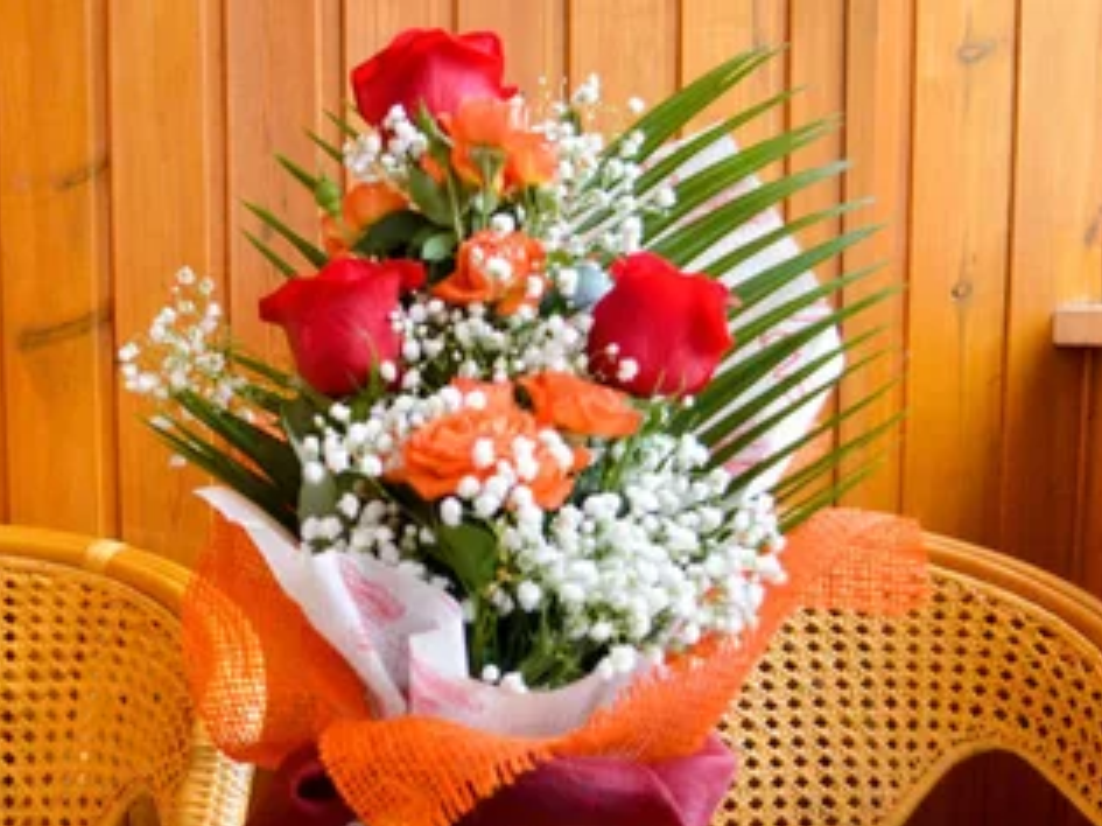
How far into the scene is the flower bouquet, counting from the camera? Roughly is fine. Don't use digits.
One hundred forty-seven centimetres
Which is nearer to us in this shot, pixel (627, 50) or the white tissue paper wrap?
The white tissue paper wrap
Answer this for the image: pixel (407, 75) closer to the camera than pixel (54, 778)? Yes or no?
Yes
